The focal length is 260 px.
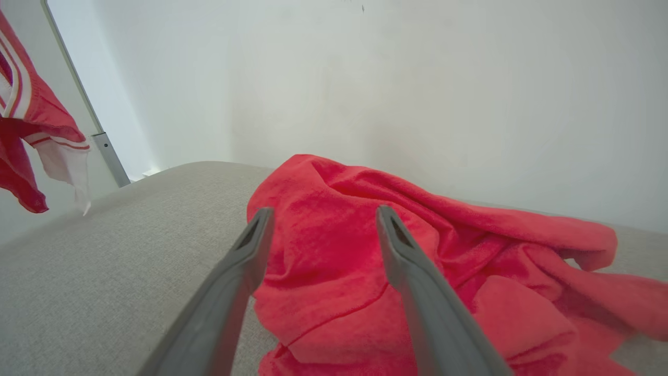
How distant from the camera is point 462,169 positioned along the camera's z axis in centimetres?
44.9

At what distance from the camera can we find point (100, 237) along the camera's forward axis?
0.305 metres

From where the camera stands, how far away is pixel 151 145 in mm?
1004

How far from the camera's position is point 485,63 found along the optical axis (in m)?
0.369

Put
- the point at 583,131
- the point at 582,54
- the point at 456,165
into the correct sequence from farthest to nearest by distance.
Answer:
the point at 456,165 > the point at 583,131 > the point at 582,54

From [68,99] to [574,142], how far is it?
1.297 meters

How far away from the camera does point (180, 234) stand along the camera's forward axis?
0.928 ft

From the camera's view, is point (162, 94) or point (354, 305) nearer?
point (354, 305)

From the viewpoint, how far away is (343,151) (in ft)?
1.834

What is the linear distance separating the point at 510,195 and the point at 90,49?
4.184 ft

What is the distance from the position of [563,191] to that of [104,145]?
4.243 ft

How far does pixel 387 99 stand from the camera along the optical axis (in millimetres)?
464

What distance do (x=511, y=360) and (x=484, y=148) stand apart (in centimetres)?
39.4

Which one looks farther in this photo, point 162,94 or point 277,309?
point 162,94

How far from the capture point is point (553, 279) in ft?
0.462

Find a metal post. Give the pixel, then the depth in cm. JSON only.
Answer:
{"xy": [107, 151], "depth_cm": 89.9}

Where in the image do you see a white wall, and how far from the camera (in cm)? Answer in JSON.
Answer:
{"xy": [417, 78], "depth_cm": 42.4}

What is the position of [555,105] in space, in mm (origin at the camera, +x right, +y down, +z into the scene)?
(308, -143, 348)

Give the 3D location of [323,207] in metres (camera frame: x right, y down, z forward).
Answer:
(-0.007, 0.000, 0.150)
